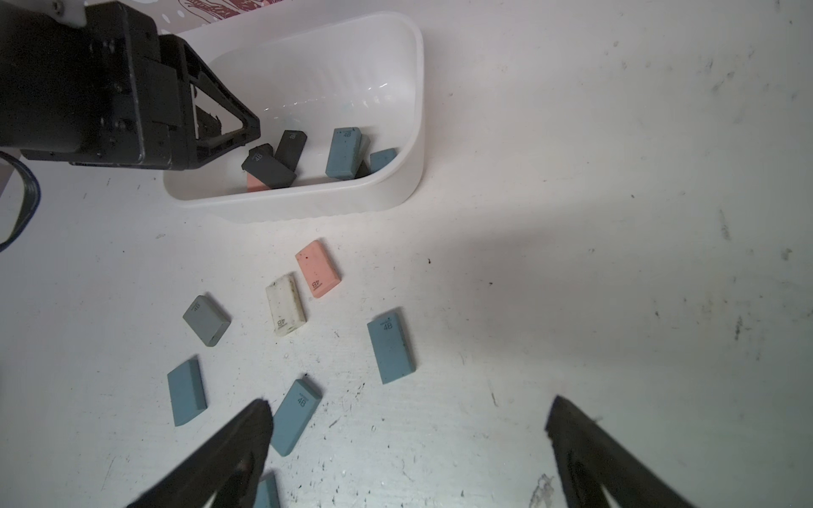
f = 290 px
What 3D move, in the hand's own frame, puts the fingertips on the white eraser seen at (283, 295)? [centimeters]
11.2 to the left, 5.8 down, 14.7 forward
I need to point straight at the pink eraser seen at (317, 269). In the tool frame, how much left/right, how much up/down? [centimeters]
8.2 to the left, 3.8 down
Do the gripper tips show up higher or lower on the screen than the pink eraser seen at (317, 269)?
lower
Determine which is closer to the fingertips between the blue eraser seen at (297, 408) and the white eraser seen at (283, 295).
blue eraser
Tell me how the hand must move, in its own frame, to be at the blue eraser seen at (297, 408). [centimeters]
8.7 to the left, 11.2 down, 8.3 forward
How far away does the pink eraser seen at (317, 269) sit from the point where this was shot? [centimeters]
25.3
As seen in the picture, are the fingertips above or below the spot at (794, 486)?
above
